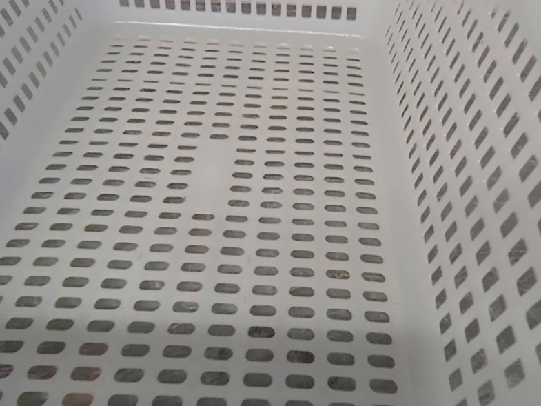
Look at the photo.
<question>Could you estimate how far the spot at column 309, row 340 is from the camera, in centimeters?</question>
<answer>Around 17.9 cm.</answer>
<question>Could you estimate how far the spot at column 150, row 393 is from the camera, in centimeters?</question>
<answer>Around 16.6 cm.</answer>
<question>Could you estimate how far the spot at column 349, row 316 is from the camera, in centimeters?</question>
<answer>Around 18.6 cm.</answer>
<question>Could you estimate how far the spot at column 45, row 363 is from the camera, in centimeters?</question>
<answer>Around 17.5 cm.</answer>
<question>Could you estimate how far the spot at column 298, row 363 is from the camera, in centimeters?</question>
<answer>Around 17.3 cm.</answer>
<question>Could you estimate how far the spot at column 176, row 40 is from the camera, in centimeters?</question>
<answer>Around 33.7 cm.</answer>
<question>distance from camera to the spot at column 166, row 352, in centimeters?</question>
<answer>17.7 cm.</answer>
